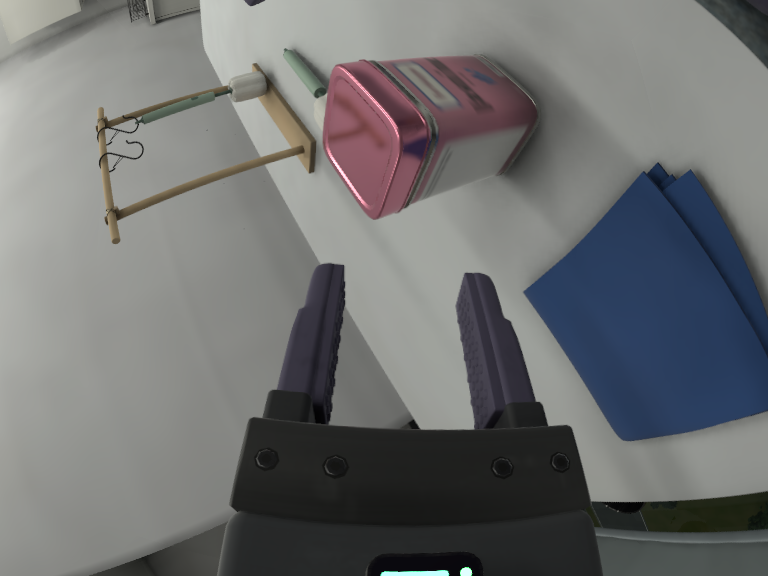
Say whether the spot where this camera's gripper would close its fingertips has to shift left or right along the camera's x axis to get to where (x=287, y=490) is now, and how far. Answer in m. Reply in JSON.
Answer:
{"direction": "left", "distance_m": 0.024}

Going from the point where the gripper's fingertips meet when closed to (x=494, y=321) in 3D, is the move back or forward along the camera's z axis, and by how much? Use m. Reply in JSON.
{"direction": "back", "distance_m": 0.024}

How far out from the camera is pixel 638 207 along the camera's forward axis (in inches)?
6.54

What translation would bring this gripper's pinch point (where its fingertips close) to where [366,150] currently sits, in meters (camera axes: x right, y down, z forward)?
(-0.016, -0.075, 0.061)

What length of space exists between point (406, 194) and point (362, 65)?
79 mm

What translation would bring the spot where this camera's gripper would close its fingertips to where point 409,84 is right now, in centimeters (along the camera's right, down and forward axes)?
(0.7, -10.9, 4.7)

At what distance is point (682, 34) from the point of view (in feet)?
0.346

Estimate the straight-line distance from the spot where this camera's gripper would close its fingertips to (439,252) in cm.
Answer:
25.8

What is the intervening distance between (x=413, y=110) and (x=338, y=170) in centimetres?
8.0

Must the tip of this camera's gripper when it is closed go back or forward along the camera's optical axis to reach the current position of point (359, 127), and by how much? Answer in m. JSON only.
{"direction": "forward", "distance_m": 0.057}

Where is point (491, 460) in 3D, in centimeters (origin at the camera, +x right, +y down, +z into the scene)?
(2.1, 3.3, 6.3)

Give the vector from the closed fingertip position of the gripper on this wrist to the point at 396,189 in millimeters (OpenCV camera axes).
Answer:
(0, -52, 62)

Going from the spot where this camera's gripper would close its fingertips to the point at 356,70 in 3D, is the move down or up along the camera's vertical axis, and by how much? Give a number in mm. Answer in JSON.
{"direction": "up", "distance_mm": 116}

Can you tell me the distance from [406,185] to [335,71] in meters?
0.078

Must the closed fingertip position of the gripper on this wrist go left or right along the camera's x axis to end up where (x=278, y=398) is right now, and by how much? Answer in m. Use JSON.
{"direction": "left", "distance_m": 0.031}

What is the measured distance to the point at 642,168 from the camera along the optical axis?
164 millimetres

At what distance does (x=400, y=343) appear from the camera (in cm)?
57.4

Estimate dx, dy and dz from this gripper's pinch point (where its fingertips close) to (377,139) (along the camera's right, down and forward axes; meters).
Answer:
(-0.010, -0.075, 0.047)

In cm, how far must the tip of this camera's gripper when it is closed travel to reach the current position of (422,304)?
33.2

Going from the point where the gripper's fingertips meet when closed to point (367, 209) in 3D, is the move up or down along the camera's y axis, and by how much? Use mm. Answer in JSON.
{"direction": "up", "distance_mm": 47}
